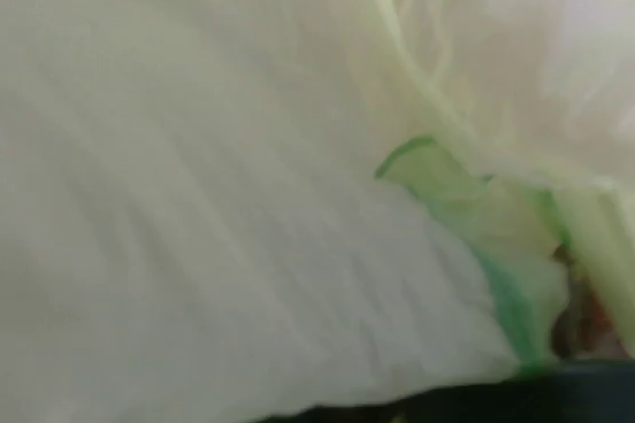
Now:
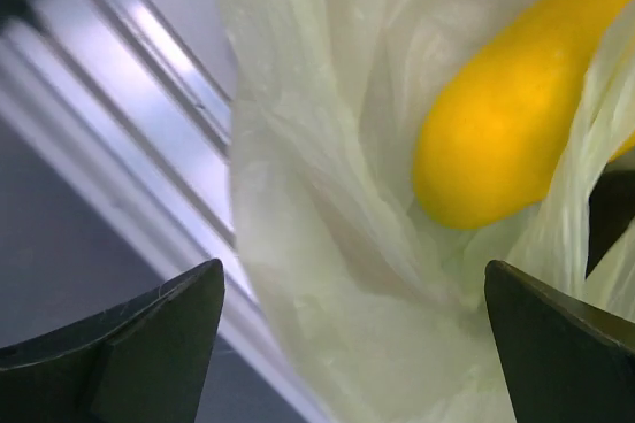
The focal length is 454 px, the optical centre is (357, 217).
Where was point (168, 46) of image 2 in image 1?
out of view
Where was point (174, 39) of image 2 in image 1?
out of view
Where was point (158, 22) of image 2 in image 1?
out of view
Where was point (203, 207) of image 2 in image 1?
out of view
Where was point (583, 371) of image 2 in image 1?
on the gripper
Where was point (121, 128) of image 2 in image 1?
out of view
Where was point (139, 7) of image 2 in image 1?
out of view
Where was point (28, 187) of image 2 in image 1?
out of view
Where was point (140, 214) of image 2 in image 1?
out of view
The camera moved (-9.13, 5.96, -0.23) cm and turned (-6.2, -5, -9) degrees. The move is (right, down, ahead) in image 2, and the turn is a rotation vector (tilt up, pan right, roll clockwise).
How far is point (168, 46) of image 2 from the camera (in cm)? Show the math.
Same point in image 1: out of view, so can't triangulate
Depth ≈ 18.9 cm
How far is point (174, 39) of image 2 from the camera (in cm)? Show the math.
Same point in image 1: out of view, so can't triangulate
Depth ≈ 18.8 cm
